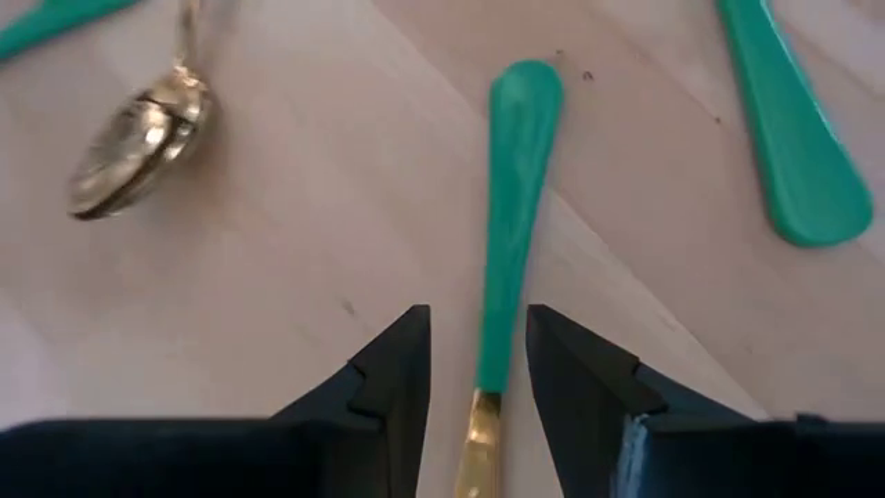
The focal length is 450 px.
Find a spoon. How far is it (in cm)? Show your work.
Pixel: (152, 133)
Opposite edges: (127, 103), (195, 145)
Apparent size = √((195 − 127)² + (145 − 103)²) = 80 px
Physical size ≈ 3.0 cm
Depth = focal length × physical size ÷ apparent size = 450 × 3.0 ÷ 80 = 16.9 cm
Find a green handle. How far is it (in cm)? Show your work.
Pixel: (819, 199)
Opposite edges: (727, 36), (839, 241)
Apparent size = √((839 − 727)² + (241 − 36)²) = 234 px
Physical size ≈ 6.4 cm
Depth = focal length × physical size ÷ apparent size = 450 × 6.4 ÷ 234 = 12.3 cm
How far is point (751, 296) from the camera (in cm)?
12.2
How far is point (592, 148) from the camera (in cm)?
13.6
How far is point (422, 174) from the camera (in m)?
0.148
